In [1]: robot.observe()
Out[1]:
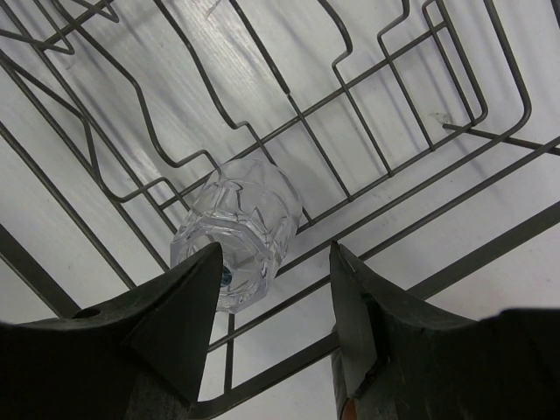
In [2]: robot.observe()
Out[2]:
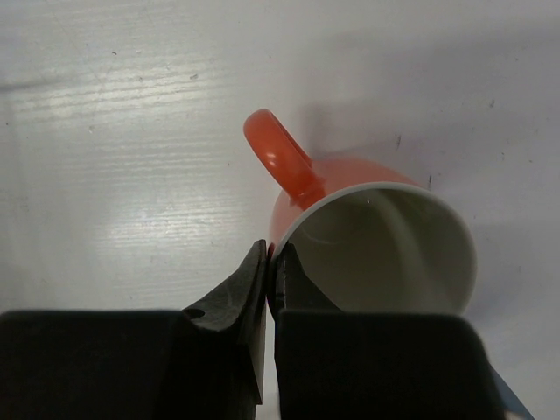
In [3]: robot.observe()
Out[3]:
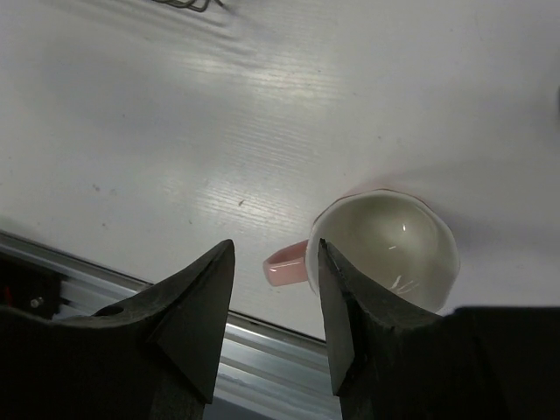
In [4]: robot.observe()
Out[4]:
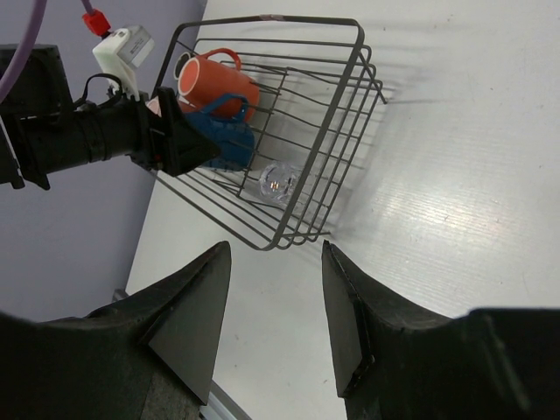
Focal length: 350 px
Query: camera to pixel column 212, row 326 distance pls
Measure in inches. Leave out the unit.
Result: 4.5
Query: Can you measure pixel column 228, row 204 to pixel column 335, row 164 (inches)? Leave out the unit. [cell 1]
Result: 4.1
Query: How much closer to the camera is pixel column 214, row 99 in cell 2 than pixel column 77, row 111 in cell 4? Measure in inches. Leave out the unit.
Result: 5.5
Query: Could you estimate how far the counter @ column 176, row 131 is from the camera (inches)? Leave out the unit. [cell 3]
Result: 13.1
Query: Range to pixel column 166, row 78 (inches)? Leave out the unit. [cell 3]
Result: 12.9
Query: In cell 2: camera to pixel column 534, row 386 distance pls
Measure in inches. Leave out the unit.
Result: 11.6
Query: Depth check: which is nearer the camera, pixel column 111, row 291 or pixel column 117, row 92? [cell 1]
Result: pixel column 117, row 92
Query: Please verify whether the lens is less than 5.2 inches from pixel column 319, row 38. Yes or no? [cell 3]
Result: No.
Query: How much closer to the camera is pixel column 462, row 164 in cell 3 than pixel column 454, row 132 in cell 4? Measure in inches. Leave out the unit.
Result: 3.2
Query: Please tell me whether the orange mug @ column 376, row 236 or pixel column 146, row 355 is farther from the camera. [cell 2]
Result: orange mug @ column 376, row 236
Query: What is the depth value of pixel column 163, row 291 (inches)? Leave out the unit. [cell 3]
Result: 3.6
